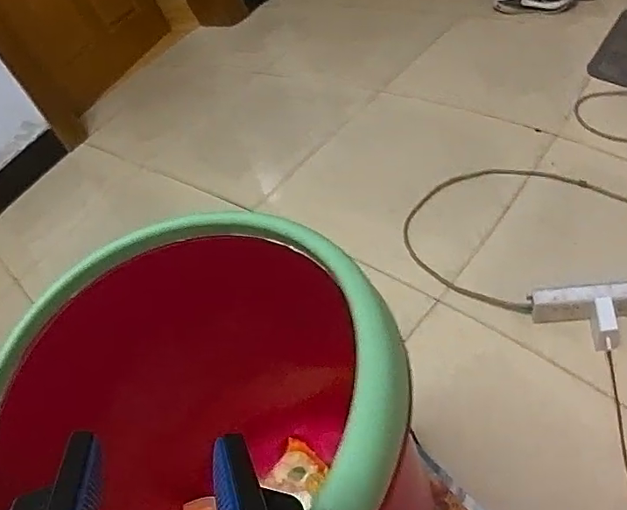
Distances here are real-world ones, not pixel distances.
How far are point x=208, y=395 and point x=271, y=350 from each other?
Answer: Around 6.4 cm
Depth to point x=426, y=205, please.
Answer: Around 105.0 cm
Out of point x=555, y=81 and point x=208, y=395, which one is the farther away?
Answer: Point x=555, y=81
